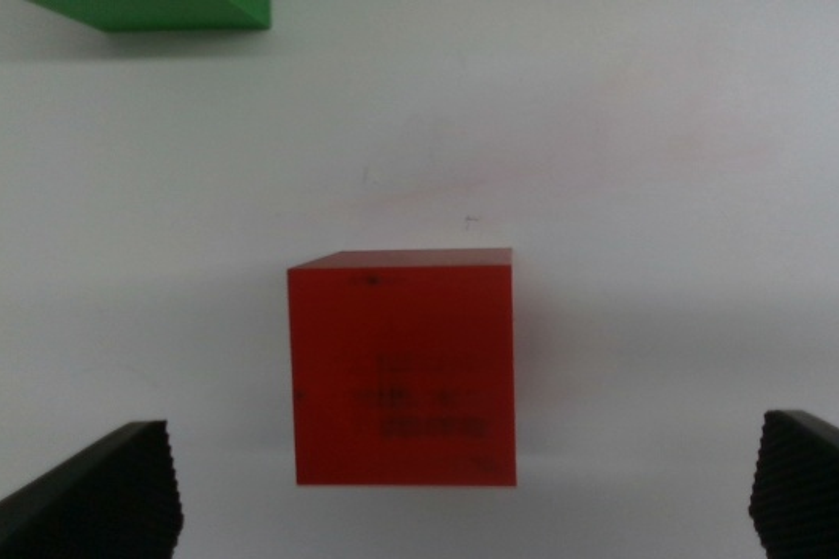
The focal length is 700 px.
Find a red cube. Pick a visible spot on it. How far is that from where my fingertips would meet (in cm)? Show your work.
Where the fingertips would meet: pixel (475, 472), depth ~ 11.9 cm
Red cube: pixel (400, 311), depth ~ 14.1 cm
Forward = object depth - fingertip depth = 14.1 - 11.9 = 2.2 cm
Right of the fingertips ~ -1.4 cm
Down from the fingertips ~ -2.6 cm
Distance = sqrt(forward**2 + right**2 + down**2) = sqrt(2.2**2 + (-1.4)**2 + (-2.6)**2) = 3.7 cm
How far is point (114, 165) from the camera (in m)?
0.203
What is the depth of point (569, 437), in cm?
20.0
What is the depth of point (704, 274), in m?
0.190
